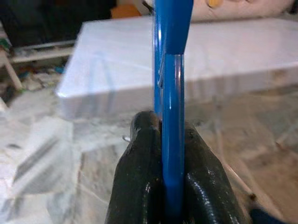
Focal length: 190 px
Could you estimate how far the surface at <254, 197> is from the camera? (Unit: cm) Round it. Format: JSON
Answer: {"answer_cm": 84}
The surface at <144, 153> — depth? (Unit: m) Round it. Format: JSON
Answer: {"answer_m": 0.06}
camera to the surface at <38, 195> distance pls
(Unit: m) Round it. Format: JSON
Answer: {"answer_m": 0.93}
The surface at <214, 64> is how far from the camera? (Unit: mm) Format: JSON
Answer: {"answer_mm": 381}
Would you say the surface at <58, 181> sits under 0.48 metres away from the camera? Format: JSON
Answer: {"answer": false}
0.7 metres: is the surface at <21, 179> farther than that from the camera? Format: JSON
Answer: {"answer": true}
